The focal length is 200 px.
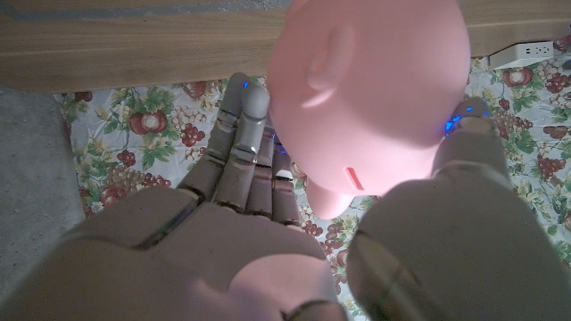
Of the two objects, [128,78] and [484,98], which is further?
[484,98]

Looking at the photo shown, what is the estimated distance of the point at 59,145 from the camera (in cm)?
51.4

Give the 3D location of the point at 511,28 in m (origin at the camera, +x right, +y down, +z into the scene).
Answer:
(0.554, -0.319, 0.498)

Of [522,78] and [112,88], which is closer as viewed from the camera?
[112,88]

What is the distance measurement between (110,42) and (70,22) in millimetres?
51

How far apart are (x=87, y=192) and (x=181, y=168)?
0.24 metres

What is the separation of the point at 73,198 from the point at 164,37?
484 mm

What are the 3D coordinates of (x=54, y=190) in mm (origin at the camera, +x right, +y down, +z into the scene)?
(-570, 51, 487)

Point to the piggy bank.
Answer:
[375, 89]

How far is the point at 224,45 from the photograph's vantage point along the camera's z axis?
38.3cm

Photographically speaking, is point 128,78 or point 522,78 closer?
point 128,78

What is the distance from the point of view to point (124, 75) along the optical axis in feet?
1.43

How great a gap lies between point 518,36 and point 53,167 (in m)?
1.26

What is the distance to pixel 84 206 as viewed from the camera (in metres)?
0.52

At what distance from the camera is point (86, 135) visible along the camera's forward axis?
51.3 centimetres

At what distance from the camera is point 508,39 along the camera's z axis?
0.56m

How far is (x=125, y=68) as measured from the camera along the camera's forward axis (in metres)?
0.41

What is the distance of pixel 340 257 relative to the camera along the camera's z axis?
591 millimetres
